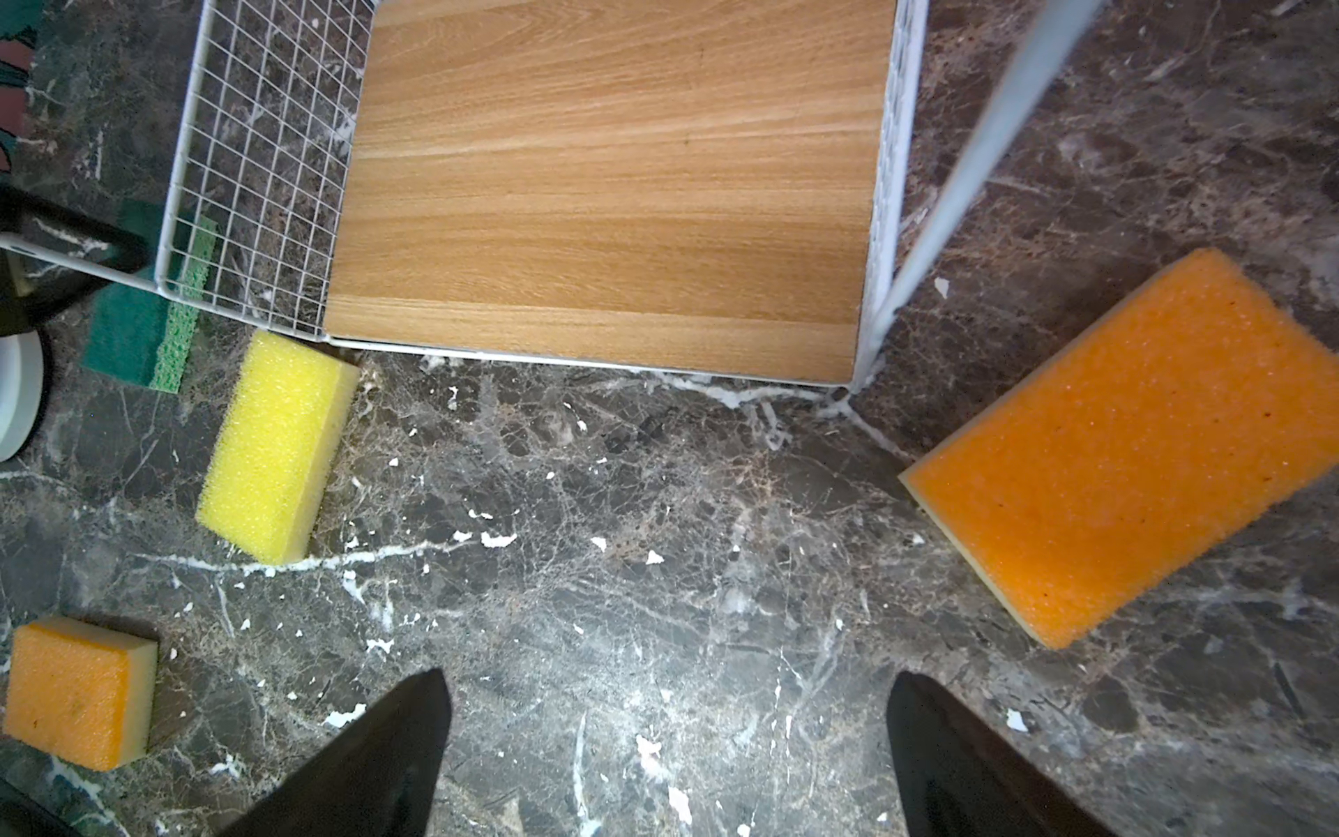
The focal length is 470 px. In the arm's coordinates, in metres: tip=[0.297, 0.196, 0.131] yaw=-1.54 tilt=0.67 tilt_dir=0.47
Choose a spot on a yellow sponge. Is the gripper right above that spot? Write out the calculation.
Yellow sponge: at (267, 475)
Spot straight below the gripper: (743, 591)
Offset right in the image ≈ -0.268 m
Offset up in the image ≈ 0.051 m
Image right, in the arm's axes = (cos(yaw), sin(yaw)) = (cos(-1.54), sin(-1.54)) = (0.031, -1.000)
Image up, in the arm's axes = (-sin(yaw), cos(yaw)) = (1.000, 0.031)
Move = offset right · image right + offset up · image up = -0.268 · (0.031, -1.000) + 0.051 · (1.000, 0.031) = (0.043, 0.270) m
Goal = tip + move = (0.297, 0.196) + (0.043, 0.270) = (0.340, 0.466) m
Distance to move = √(0.043² + 0.270²) = 0.273 m
Lined up (within 0.02 m)? 0.273 ≥ 0.02, so no
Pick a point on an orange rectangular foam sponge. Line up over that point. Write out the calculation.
Orange rectangular foam sponge: at (1174, 423)
Spot straight below the gripper: (743, 591)
Offset right in the image ≈ 0.143 m
Offset up in the image ≈ 0.061 m
Image right, in the arm's axes = (cos(yaw), sin(yaw)) = (cos(-1.54), sin(-1.54)) = (0.031, -1.000)
Image up, in the arm's axes = (-sin(yaw), cos(yaw)) = (1.000, 0.031)
Move = offset right · image right + offset up · image up = 0.143 · (0.031, -1.000) + 0.061 · (1.000, 0.031) = (0.065, -0.141) m
Goal = tip + move = (0.297, 0.196) + (0.065, -0.141) = (0.362, 0.055) m
Distance to move = √(0.065² + (-0.141)²) = 0.155 m
Lined up to begin with (within 0.02 m)? 0.155 ≥ 0.02, so no
